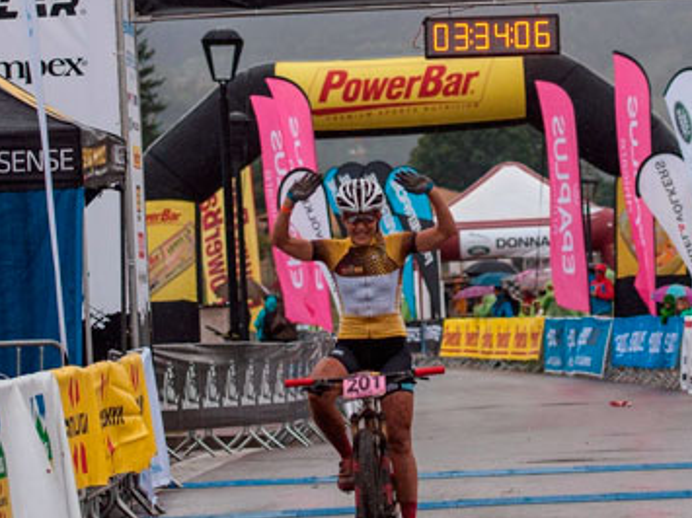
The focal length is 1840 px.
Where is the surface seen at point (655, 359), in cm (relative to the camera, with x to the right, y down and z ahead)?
(486, 157, 2884)

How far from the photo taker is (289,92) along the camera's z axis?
23.0 metres

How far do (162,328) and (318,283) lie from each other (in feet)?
12.5

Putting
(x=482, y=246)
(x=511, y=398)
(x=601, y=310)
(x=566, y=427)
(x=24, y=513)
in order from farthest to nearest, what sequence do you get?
1. (x=482, y=246)
2. (x=601, y=310)
3. (x=511, y=398)
4. (x=566, y=427)
5. (x=24, y=513)

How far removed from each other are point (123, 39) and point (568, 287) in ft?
46.8

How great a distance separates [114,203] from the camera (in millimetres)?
16536

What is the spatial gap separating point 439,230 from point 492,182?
61556 millimetres

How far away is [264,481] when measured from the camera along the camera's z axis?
574 inches

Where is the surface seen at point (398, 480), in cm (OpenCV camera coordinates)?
(25, 107, 894)

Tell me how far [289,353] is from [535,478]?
5.56m

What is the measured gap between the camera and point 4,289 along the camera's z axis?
1410 centimetres

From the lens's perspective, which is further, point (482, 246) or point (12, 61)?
point (482, 246)

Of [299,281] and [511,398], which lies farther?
[511,398]

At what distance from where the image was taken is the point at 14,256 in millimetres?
13995

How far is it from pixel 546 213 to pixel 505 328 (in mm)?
27140

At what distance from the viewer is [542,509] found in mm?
11757

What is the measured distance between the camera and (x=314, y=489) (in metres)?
13.8

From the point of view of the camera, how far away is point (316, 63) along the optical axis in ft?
99.6

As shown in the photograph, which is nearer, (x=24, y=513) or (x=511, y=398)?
(x=24, y=513)

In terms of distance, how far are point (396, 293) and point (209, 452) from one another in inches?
342

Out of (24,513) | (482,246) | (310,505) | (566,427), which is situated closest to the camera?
(24,513)

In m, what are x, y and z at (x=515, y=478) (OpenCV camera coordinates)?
(1.29, 1.66, 14.00)

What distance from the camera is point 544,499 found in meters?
12.3
